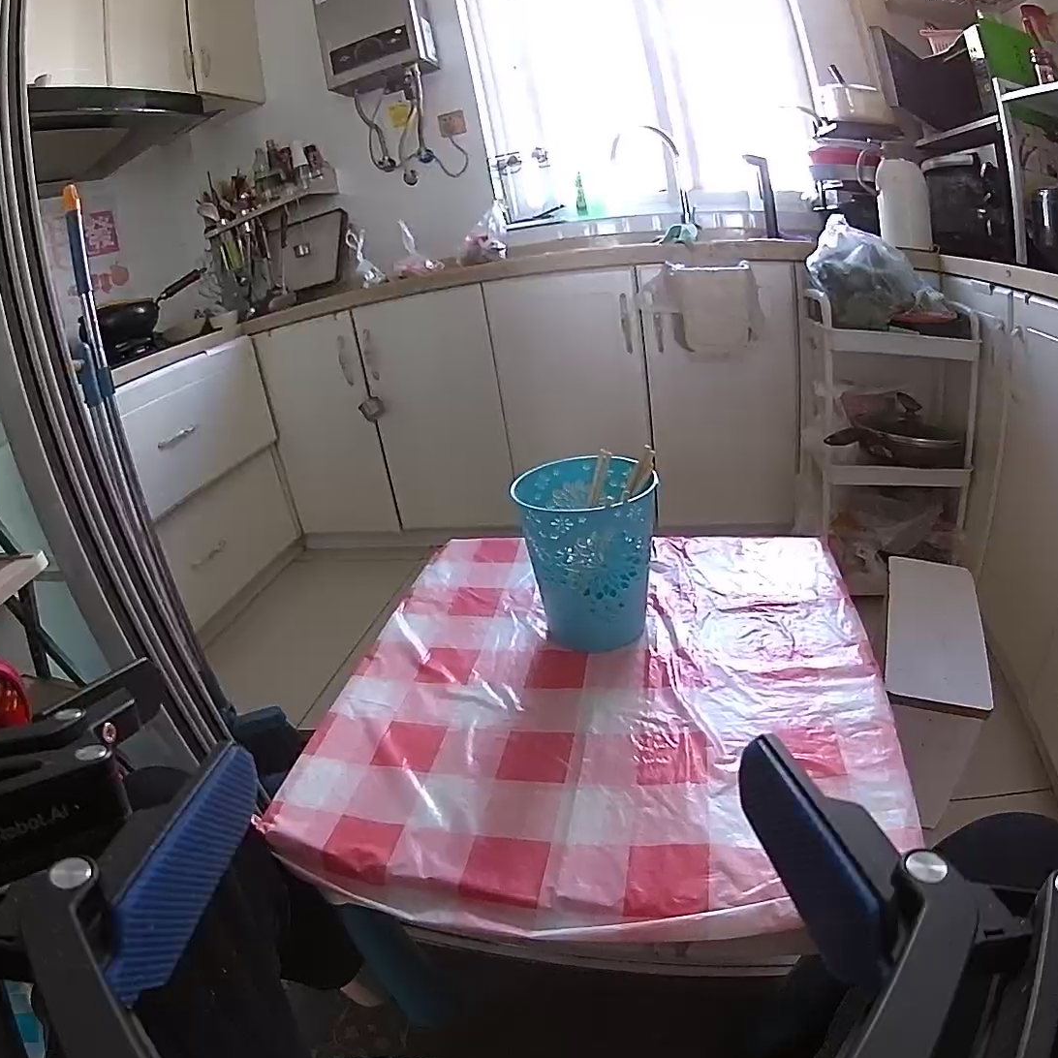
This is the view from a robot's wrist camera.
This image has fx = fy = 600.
The holder seen at column 584, row 550 — real length? Use a full sentence.
Physically, the holder seen at column 584, row 550 is about 197 millimeters in length.
What's the actual width across the holder seen at column 584, row 550? Use a full sentence.
Edge to edge, the holder seen at column 584, row 550 spans 113 millimeters.
Which one is less deep in the scene, the white board seen at column 937, row 640 or the holder seen at column 584, row 550? Use a full sentence.
Between the white board seen at column 937, row 640 and the holder seen at column 584, row 550, the one closer to the camera is the holder.
